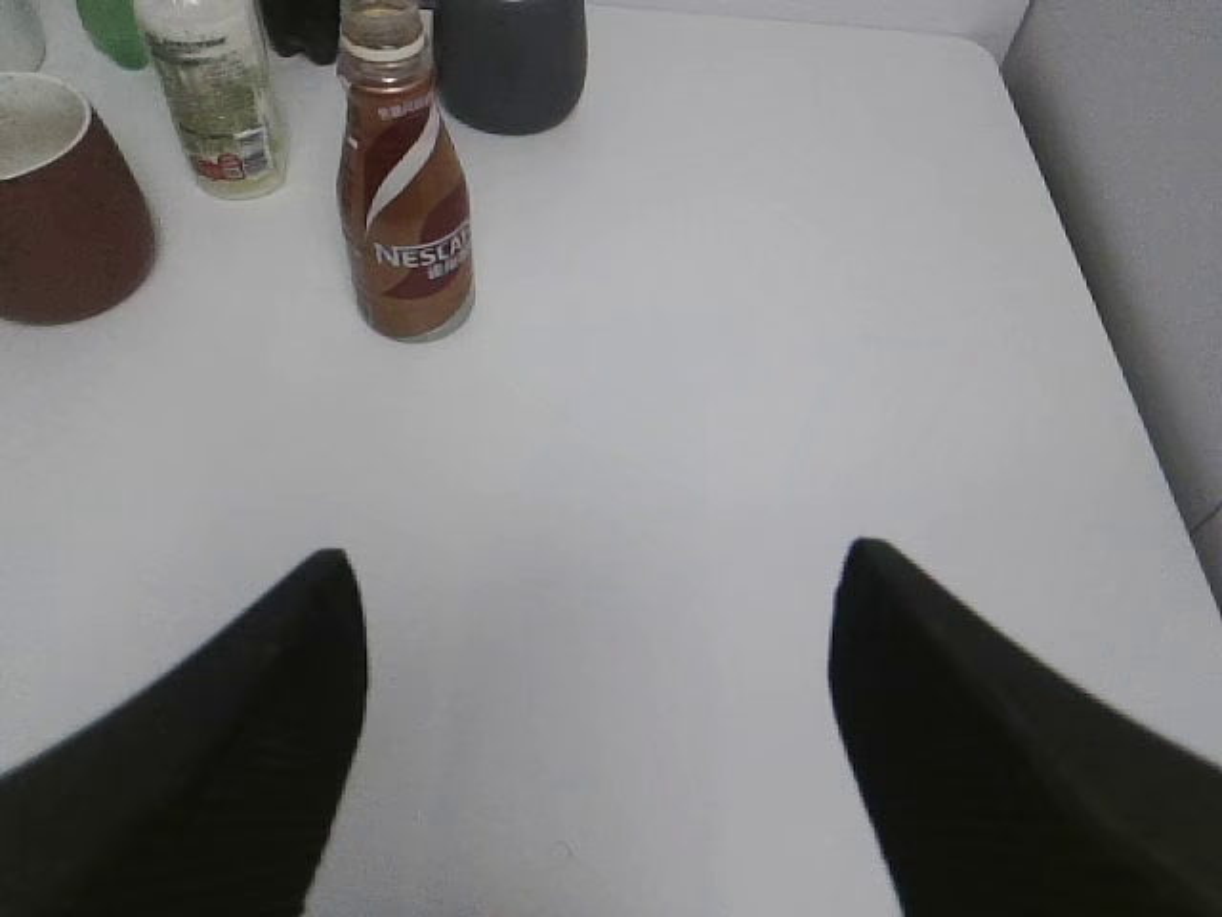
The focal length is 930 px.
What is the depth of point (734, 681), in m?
0.360
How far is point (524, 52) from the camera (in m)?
0.494
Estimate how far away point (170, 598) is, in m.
0.363
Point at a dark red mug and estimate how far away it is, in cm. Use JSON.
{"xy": [73, 211], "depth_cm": 39.4}
